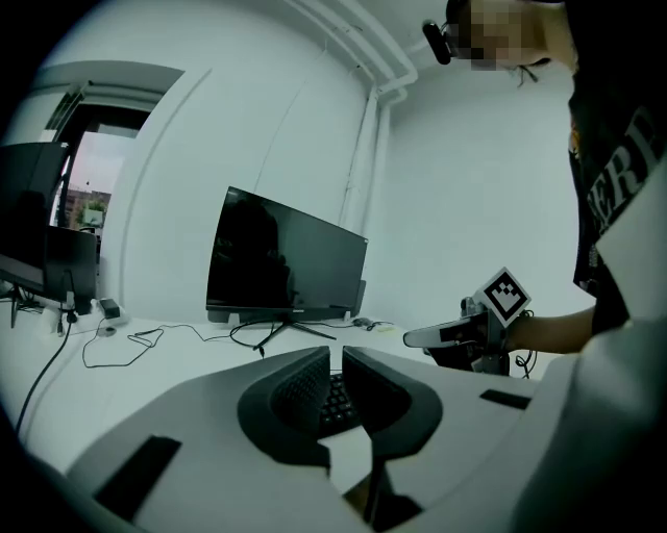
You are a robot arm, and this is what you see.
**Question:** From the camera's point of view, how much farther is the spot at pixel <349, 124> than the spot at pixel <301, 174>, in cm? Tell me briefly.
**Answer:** Approximately 16.9 cm.

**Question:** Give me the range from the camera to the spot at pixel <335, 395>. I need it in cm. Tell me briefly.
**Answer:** 29.1 cm or so.

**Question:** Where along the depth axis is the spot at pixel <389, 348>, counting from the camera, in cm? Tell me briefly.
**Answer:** 63.6 cm, roughly.

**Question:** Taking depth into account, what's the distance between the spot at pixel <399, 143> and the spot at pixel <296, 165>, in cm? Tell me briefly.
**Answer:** 99.8 cm or so.

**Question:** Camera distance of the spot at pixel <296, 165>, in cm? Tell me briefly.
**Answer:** Looks like 73.2 cm.

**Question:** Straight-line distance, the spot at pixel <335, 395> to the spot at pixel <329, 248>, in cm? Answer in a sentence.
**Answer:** It comes to 50.0 cm.

